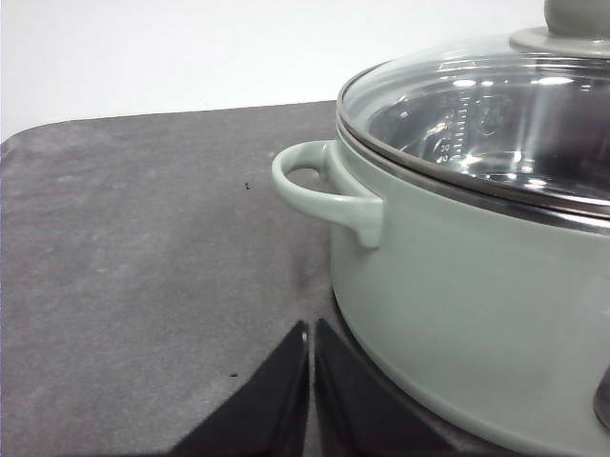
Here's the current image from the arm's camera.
Looking at the surface at x=77, y=271 and the steamer located at x=477, y=276, what sits nearer the lens is the steamer located at x=477, y=276.
The picture puts the surface at x=380, y=275 at a depth of twenty centimetres.
The straight-line distance between the surface at x=141, y=327 and the steamer located at x=477, y=276 is twenty-three centimetres.
As far as I can tell, the surface at x=574, y=275 is fourteen centimetres from the camera.
Seen from the camera, the surface at x=141, y=327 lies at a depth of thirty centimetres.
The 3D distance between the surface at x=144, y=99 and the surface at x=574, y=275 comes to sixty-eight centimetres.
